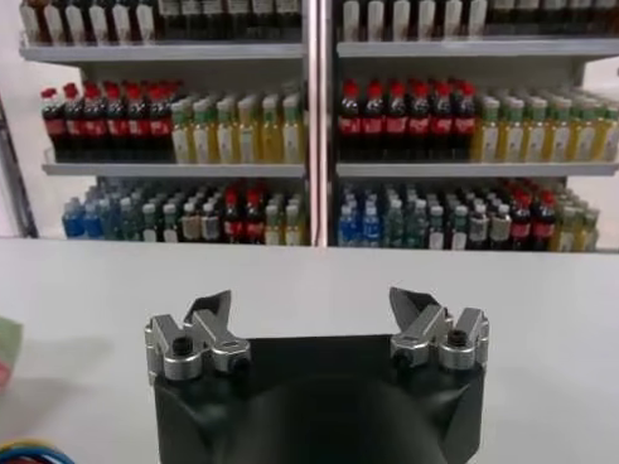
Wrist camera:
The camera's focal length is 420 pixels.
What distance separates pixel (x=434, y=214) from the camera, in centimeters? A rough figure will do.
137 centimeters or so.

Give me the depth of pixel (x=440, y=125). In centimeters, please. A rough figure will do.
I'd estimate 129 centimeters.

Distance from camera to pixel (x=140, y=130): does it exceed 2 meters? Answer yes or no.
No

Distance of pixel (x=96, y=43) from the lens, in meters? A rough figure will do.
Its depth is about 1.34 meters.

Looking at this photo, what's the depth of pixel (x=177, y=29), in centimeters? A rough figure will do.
The camera is 131 centimeters from pixel (x=177, y=29).

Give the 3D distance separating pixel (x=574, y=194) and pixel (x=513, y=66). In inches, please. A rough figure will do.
~20 inches

